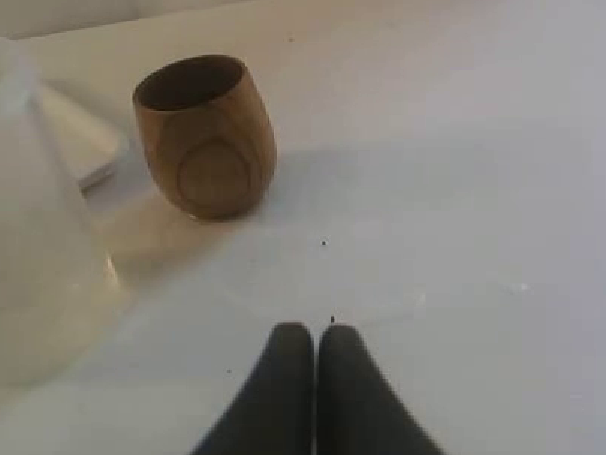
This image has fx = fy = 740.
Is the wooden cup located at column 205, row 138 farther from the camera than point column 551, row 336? yes
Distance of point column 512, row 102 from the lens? Point column 512, row 102 sits about 511mm away.
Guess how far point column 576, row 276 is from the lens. The camera is 366mm from point column 576, row 276.
